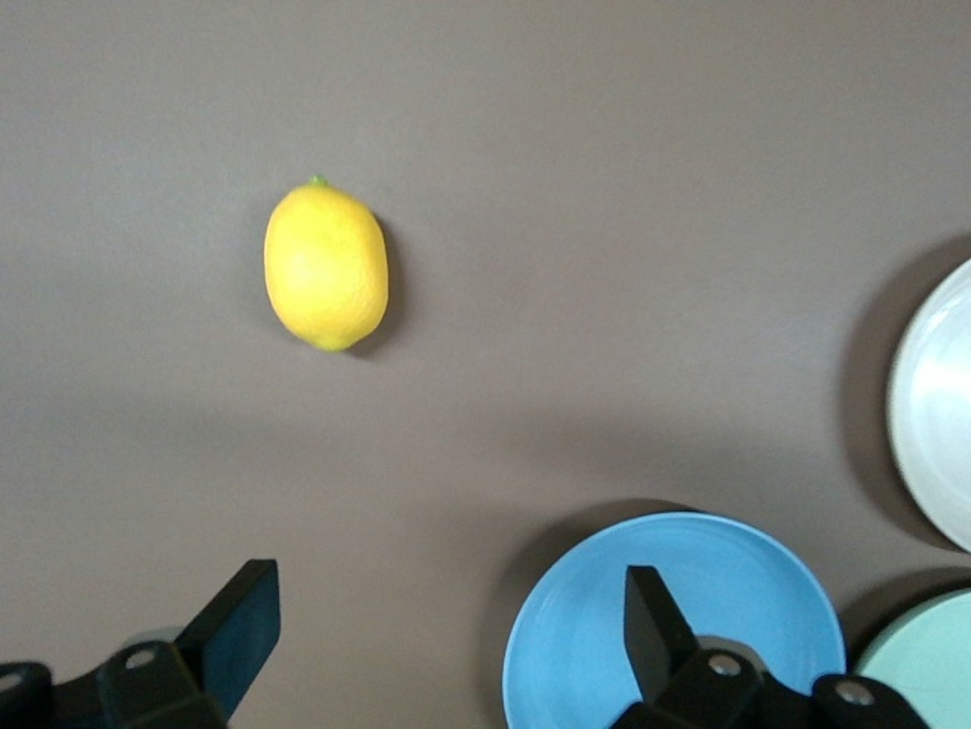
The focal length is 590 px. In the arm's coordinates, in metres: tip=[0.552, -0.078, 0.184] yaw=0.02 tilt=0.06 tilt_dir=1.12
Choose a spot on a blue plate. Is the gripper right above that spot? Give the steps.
Blue plate: at (712, 609)
Spot straight below the gripper: (465, 465)
Gap right in the image ≈ 0.146 m
Gap up in the image ≈ -0.091 m
Image right, in the arm's axes = (cos(yaw), sin(yaw)) = (cos(0.02), sin(0.02)) = (1.000, 0.020)
Image up, in the arm's axes = (-sin(yaw), cos(yaw)) = (-0.020, 1.000)
Move = gap right · image right + gap up · image up = 0.146 · (1.000, 0.020) + (-0.091) · (-0.020, 1.000) = (0.148, -0.088) m
Target = tip + move = (0.552, -0.078) + (0.148, -0.088) = (0.700, -0.166) m
Distance to move = √(0.148² + (-0.088)²) = 0.172 m
Lined up (within 0.02 m)? 0.172 ≥ 0.02, so no
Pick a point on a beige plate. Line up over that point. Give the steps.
Beige plate: at (942, 394)
Spot straight below the gripper: (465, 465)
Gap right in the image ≈ 0.281 m
Gap up in the image ≈ 0.036 m
Image right, in the arm's axes = (cos(yaw), sin(yaw)) = (cos(0.02), sin(0.02)) = (1.000, 0.020)
Image up, in the arm's axes = (-sin(yaw), cos(yaw)) = (-0.020, 1.000)
Move = gap right · image right + gap up · image up = 0.281 · (1.000, 0.020) + 0.036 · (-0.020, 1.000) = (0.280, 0.042) m
Target = tip + move = (0.552, -0.078) + (0.280, 0.042) = (0.832, -0.036) m
Distance to move = √(0.280² + 0.042²) = 0.283 m
Lined up already (within 0.02 m)? 0.283 ≥ 0.02, so no
